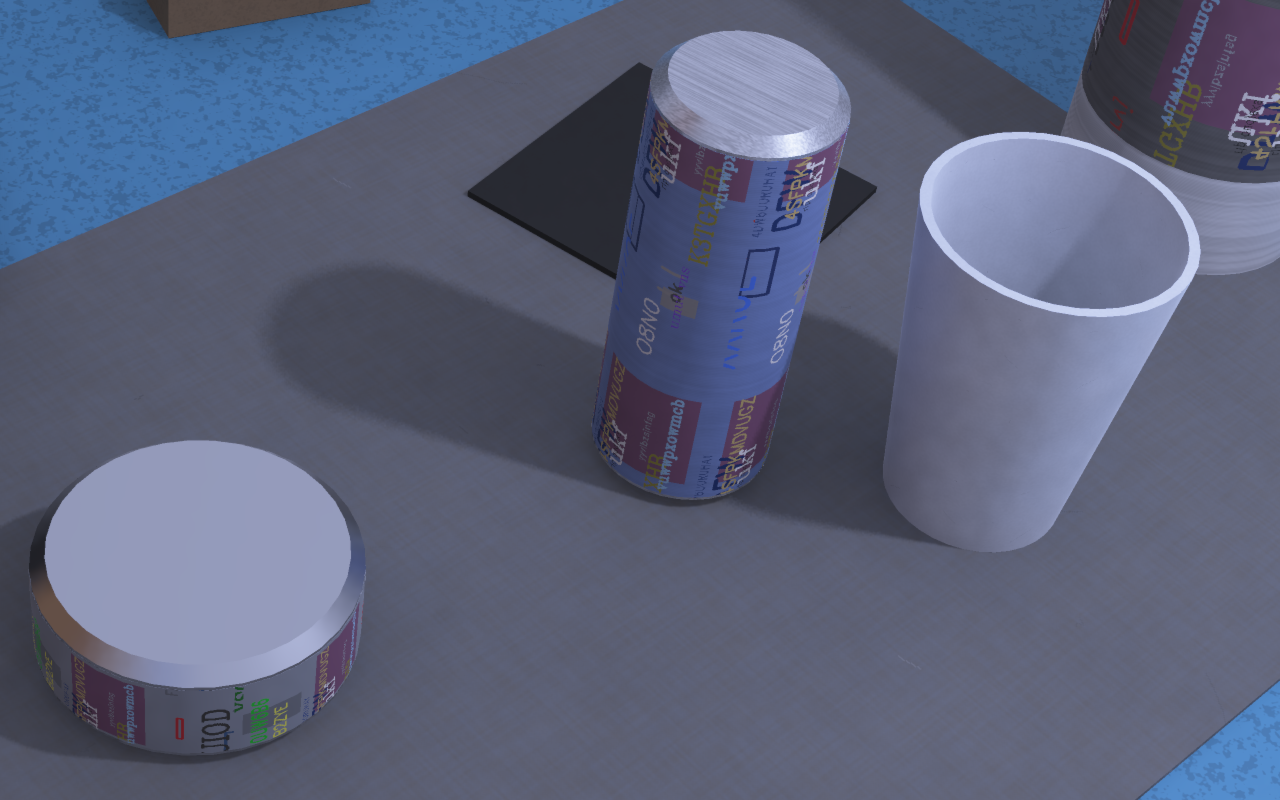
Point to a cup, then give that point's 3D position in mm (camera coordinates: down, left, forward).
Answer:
(1011, 357), at (-11, -98, 625)

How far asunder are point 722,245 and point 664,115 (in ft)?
0.12

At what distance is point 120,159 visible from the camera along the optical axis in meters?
0.77

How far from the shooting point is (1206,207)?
77.6cm

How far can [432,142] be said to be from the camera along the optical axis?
791 mm

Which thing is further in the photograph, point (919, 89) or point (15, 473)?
point (919, 89)

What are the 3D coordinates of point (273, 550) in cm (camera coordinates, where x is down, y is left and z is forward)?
(3.9, 9.4, 60.5)

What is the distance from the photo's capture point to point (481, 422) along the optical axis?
69.9cm

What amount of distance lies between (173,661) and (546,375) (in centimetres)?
18.0

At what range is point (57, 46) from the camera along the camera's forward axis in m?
0.80

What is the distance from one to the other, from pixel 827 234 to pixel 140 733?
11.90 inches

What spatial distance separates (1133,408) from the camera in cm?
74.3

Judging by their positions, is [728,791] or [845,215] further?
[845,215]

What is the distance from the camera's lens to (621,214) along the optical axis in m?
0.77

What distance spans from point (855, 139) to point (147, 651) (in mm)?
351

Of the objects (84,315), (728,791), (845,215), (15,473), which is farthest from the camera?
(845,215)

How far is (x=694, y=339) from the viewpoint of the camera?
63.9 centimetres

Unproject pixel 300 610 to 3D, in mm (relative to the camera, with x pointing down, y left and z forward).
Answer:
(53, 85, 592)
